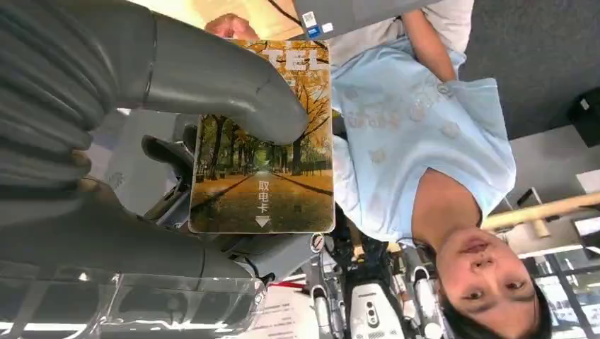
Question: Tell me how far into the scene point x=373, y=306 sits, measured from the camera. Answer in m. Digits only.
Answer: 1.683

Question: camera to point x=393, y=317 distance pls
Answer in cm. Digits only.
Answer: 164.6

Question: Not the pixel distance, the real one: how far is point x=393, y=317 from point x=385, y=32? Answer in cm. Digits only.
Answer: 147.5

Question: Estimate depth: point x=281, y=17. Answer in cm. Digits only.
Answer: 46.8

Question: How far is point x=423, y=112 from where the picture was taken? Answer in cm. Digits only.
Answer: 72.7

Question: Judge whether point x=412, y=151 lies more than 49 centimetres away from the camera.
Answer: Yes.

